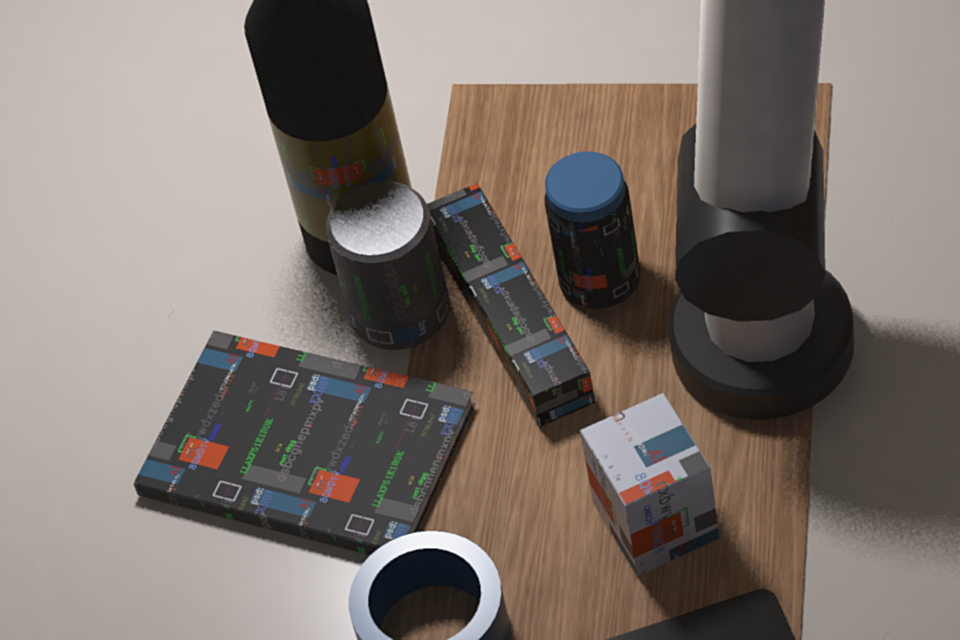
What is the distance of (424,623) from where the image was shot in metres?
2.00

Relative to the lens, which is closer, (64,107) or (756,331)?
(756,331)

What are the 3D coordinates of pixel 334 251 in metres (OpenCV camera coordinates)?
(-0.102, -0.048, 2.078)

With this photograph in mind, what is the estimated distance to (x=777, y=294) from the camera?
196.7 centimetres

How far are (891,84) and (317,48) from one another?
48.2 centimetres

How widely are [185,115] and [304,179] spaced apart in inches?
9.27

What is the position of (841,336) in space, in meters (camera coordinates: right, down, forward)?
(0.251, 0.011, 2.058)

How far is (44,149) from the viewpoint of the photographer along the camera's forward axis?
91.16 inches

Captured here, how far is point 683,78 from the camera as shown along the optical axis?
227.2 centimetres

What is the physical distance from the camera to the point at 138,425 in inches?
84.22

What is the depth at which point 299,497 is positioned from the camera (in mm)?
2061

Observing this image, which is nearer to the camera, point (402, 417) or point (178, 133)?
point (402, 417)

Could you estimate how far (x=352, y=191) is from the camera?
82.62 inches

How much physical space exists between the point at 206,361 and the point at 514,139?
0.987ft

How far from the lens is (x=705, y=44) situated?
183.3 centimetres

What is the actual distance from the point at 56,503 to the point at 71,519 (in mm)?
19

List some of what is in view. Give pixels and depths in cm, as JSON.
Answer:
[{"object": "jar", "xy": [592, 230], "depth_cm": 206.7}, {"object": "box", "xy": [650, 484], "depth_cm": 194.1}]
